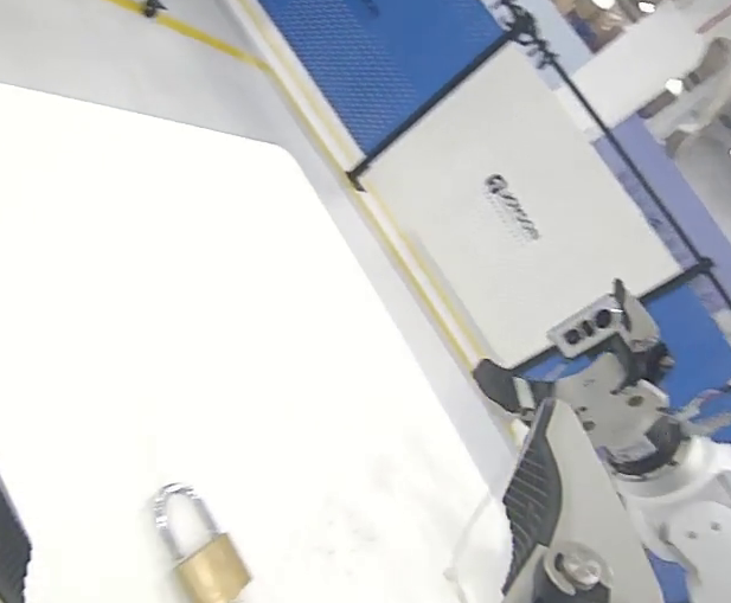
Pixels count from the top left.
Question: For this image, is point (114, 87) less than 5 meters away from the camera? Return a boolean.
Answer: true

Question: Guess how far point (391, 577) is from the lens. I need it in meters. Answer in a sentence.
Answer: From the lens, point (391, 577) is about 0.46 meters away.

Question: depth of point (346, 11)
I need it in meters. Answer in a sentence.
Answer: The distance between the lens and point (346, 11) is 3.25 meters.

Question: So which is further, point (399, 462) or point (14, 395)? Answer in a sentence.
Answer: Comparing point (14, 395) and point (399, 462), the more distant object is point (399, 462).

